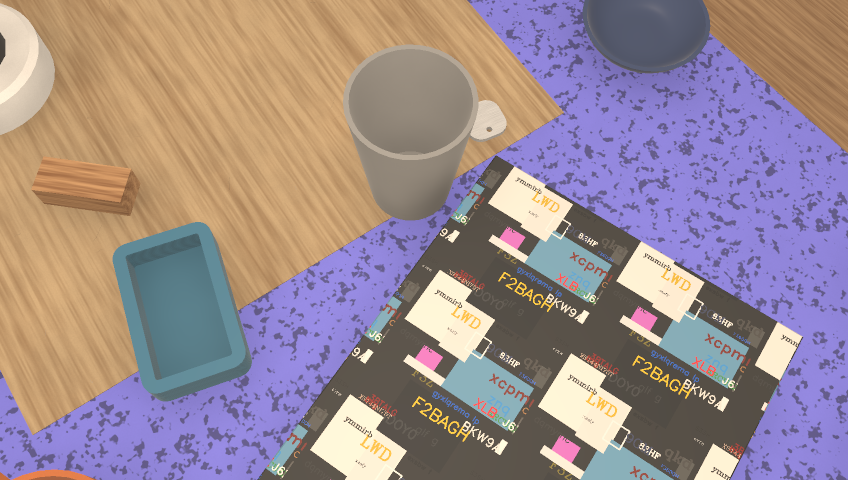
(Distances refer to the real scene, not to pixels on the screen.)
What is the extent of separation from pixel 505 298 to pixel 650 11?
0.880 ft

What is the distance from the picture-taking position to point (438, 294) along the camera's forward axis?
454mm

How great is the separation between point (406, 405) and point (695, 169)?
0.260m

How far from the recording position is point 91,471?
468mm

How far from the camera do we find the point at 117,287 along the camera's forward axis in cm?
51.0

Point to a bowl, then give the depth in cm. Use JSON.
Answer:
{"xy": [647, 32], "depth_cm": 58.8}

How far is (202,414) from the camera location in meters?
0.481

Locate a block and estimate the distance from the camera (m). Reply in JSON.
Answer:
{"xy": [86, 186], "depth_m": 0.514}

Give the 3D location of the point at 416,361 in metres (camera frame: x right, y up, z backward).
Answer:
(-0.004, -0.064, -0.439)

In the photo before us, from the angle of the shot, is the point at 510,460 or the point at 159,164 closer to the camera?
the point at 510,460

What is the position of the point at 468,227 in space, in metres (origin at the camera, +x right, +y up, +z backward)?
(0.025, 0.007, -0.470)

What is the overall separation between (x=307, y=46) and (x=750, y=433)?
37.6 cm

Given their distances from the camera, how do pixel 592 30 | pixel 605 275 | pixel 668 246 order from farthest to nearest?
1. pixel 592 30
2. pixel 668 246
3. pixel 605 275

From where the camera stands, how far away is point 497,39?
1.928 feet

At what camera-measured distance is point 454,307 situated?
45.1 cm

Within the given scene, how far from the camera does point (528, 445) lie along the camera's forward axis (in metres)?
0.423

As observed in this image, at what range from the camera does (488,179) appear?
0.482m

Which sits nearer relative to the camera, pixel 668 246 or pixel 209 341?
pixel 209 341

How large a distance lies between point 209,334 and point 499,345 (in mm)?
176
